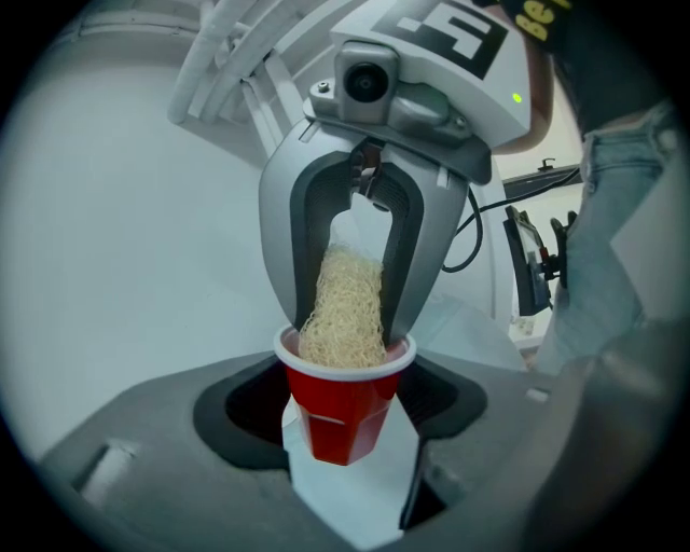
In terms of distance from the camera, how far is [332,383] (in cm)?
4.3

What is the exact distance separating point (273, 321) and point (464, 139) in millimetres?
955

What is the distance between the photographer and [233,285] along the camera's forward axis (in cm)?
69.0

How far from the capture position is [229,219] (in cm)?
71.5

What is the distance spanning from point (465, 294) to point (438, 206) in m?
0.893

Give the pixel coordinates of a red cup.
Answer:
(343, 415)

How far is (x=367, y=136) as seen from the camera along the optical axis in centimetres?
8.4

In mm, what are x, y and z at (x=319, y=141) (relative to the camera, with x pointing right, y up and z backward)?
(-15, 80, -84)

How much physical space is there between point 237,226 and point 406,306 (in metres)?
0.921

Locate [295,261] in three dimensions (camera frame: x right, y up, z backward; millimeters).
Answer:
(-28, 5, -93)

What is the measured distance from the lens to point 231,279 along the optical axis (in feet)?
2.253

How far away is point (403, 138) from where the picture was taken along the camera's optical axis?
0.257 ft

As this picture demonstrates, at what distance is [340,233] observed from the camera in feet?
2.131

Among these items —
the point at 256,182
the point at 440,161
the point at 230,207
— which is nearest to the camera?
the point at 440,161

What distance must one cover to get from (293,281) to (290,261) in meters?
0.012

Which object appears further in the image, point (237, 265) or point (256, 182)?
point (256, 182)

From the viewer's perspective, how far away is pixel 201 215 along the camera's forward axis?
1.955 ft

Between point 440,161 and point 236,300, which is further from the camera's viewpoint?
point 236,300
